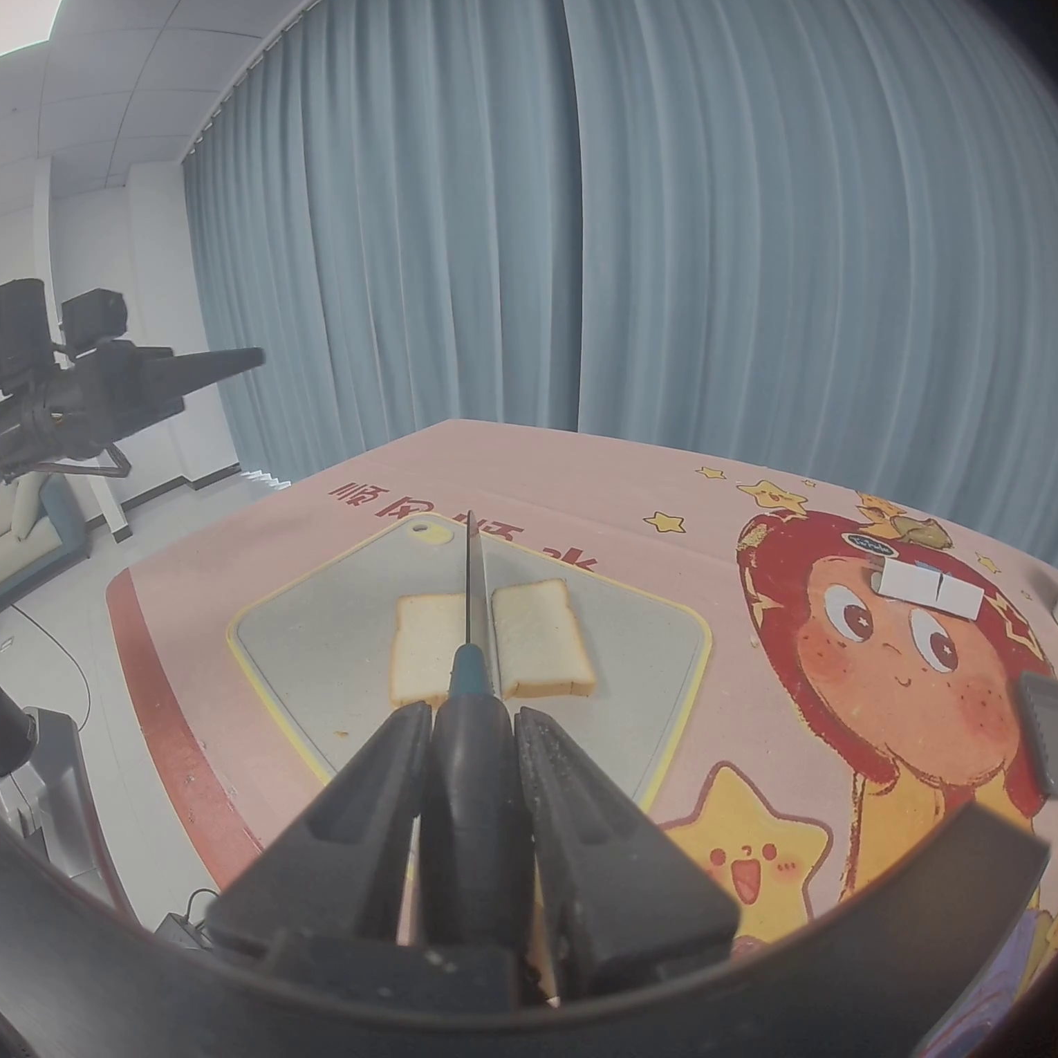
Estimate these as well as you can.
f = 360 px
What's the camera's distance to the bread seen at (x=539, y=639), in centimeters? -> 18 cm
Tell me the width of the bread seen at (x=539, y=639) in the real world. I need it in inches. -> 2 in
